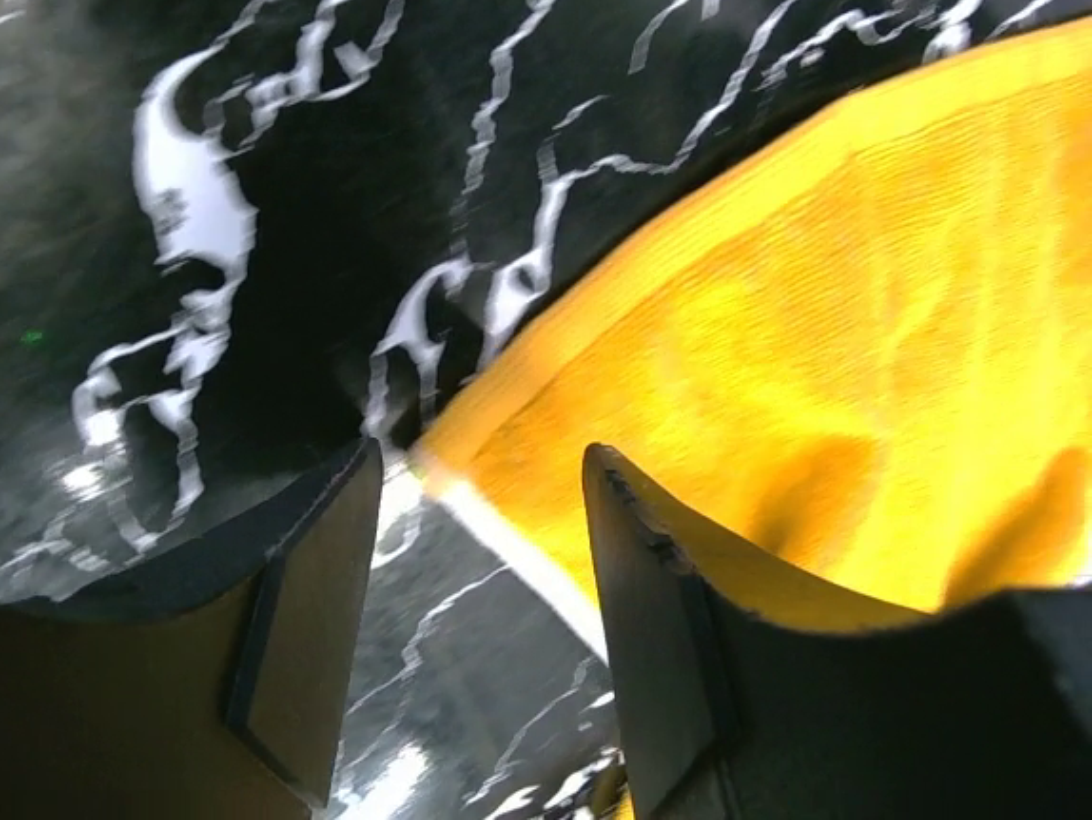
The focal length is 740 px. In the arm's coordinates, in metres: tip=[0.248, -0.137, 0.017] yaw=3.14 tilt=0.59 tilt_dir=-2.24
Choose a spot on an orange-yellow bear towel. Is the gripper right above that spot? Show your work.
Orange-yellow bear towel: at (836, 349)
Where the gripper would land: (461, 447)
Error right in the image ~ 0.093 m
Error up in the image ~ 0.012 m
Image right, in the arm's axes = (cos(yaw), sin(yaw)) = (cos(3.14), sin(3.14)) = (-1.000, 0.002)
Image up, in the arm's axes = (-sin(yaw), cos(yaw)) = (-0.002, -1.000)
Move = error right * image right + error up * image up = 0.093 * (-1.000, 0.002) + 0.012 * (-0.002, -1.000) = (-0.093, -0.012) m
New position = tip + move = (0.248, -0.137) + (-0.093, -0.012) = (0.155, -0.149) m
Distance to move = sqrt((-0.093)**2 + (-0.012)**2) = 0.094 m
Lined up (within 0.02 m)? 0.094 >= 0.02, so no
